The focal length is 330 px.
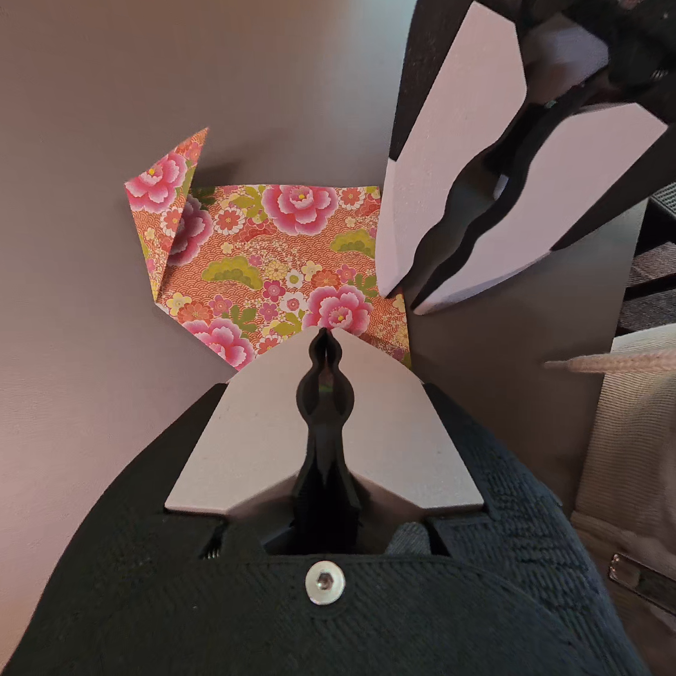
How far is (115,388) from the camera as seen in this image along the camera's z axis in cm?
12.4

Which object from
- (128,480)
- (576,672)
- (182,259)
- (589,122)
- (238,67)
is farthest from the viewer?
(238,67)

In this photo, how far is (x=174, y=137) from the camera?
0.149 meters

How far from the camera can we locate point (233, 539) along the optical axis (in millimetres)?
55

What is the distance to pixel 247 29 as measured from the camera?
0.549 feet

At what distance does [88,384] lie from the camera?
12.2 cm

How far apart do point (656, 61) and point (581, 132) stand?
0.062 ft

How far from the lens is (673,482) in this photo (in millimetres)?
118

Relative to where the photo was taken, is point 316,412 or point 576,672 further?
point 316,412

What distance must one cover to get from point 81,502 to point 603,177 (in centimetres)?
20.7

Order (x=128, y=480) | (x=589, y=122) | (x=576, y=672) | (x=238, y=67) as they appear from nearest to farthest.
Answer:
1. (x=576, y=672)
2. (x=128, y=480)
3. (x=589, y=122)
4. (x=238, y=67)

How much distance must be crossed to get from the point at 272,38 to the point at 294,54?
0.013 metres

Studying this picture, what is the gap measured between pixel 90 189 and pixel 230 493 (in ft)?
0.464

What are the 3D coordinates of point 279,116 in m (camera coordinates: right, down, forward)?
(-0.029, -0.104, 0.163)

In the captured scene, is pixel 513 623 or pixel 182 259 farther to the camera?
pixel 182 259

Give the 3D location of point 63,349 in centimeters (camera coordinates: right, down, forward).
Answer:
(-10.6, 0.5, 12.2)

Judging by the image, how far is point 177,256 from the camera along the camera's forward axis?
138 millimetres

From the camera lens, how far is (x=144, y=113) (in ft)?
0.483

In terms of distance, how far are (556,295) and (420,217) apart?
105mm

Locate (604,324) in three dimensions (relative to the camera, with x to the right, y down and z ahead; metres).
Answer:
(0.144, -0.006, 0.184)

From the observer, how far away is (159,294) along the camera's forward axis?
5.25 inches

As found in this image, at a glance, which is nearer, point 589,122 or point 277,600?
point 277,600

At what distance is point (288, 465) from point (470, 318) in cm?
12.8
